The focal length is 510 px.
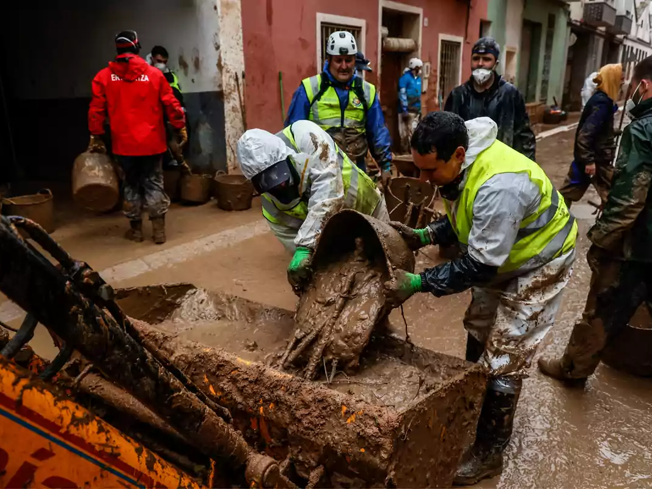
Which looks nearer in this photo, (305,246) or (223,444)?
(223,444)

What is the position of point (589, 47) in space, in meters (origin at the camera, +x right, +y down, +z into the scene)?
(11.85, -8.84, 22.60)

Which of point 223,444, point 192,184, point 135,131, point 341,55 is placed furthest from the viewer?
point 192,184

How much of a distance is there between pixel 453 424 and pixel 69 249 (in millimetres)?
4444

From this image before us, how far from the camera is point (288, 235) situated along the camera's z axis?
338cm

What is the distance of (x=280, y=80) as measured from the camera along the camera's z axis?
24.0 feet

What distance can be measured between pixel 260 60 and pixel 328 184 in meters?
4.69

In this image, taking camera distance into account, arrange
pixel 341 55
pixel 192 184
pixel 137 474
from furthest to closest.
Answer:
1. pixel 192 184
2. pixel 341 55
3. pixel 137 474

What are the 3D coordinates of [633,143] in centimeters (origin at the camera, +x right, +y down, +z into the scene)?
(152, -50, 248)

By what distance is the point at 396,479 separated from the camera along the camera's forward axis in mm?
1883

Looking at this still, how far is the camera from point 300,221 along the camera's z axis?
3.32m

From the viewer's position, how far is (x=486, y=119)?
226 cm

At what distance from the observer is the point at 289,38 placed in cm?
734

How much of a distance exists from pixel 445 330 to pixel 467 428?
1.60m

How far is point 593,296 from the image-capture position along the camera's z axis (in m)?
2.86

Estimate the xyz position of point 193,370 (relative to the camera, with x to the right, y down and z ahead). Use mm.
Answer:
(-599, 568, 2314)

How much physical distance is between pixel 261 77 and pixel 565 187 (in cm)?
419

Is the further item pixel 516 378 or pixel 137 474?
pixel 516 378

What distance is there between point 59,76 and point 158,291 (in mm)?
6314

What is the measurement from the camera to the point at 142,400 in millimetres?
1272

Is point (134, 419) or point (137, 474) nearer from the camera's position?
point (137, 474)

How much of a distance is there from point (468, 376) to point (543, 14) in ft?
63.2

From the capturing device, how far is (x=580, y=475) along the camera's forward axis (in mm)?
2443
